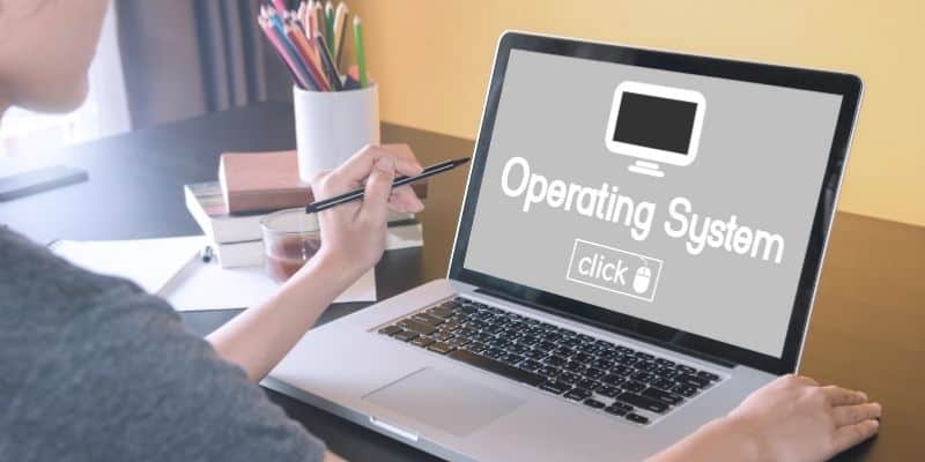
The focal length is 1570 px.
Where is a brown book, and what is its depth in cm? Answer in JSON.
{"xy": [267, 183], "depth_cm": 149.6}
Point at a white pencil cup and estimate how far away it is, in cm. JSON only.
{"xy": [333, 126], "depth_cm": 150.9}
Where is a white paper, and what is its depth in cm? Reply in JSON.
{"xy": [239, 288], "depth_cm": 139.4}
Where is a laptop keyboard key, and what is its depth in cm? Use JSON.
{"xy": [497, 367], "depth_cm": 121.6}
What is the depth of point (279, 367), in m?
1.234
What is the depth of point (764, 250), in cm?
122.1
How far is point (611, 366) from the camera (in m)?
1.212
